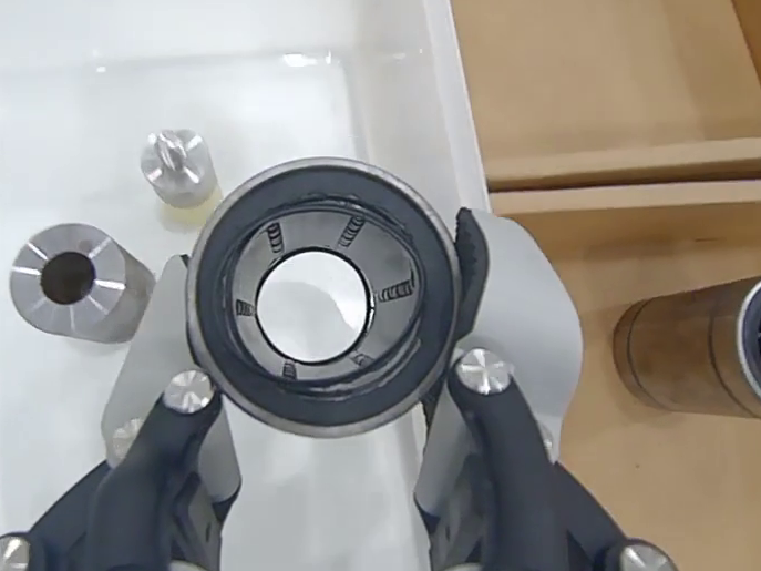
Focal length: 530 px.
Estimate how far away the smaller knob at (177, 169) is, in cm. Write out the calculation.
Real span ~ 2.4 cm
Endpoints: (147, 180), (211, 158)
Span in pixels = sqrt((211 - 147)**2 + (180 - 158)**2) = 68 px
Depth = focal length * real span / span in pixels = 530 * 2.4 / 68 = 18.7 cm
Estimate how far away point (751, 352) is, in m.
0.170
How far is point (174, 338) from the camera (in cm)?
10.1
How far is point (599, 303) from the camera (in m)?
0.243
